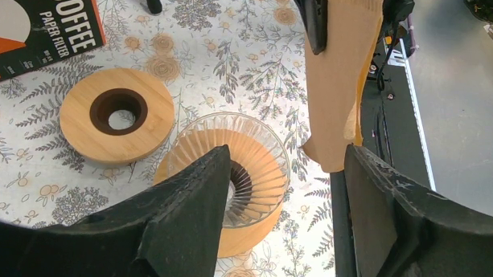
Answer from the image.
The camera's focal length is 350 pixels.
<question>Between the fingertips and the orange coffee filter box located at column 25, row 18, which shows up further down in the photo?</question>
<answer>The fingertips.</answer>
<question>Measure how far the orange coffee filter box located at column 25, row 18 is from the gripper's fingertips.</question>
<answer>35.9 cm.</answer>
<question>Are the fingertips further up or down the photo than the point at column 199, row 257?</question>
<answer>Up.</answer>
